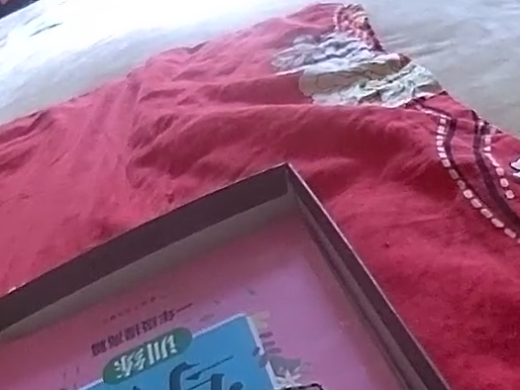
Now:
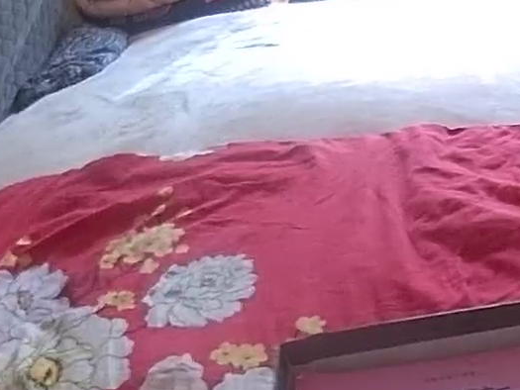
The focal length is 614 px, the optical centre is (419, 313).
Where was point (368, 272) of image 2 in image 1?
[77, 219]
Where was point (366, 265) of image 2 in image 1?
[77, 213]
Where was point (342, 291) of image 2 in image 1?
[49, 248]
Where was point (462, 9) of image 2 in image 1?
out of view
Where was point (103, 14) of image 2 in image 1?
out of view
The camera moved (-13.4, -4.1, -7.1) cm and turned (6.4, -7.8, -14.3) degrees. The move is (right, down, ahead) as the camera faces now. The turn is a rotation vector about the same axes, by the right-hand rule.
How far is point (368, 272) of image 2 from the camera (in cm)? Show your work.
Match in image 1: (77, 219)
Lens distortion: too large to triangulate
Depth by eye ≈ 50.1 cm
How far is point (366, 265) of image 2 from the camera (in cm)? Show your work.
Match in image 1: (77, 213)
Lens distortion: too large to triangulate
Depth by eye ≈ 51.1 cm
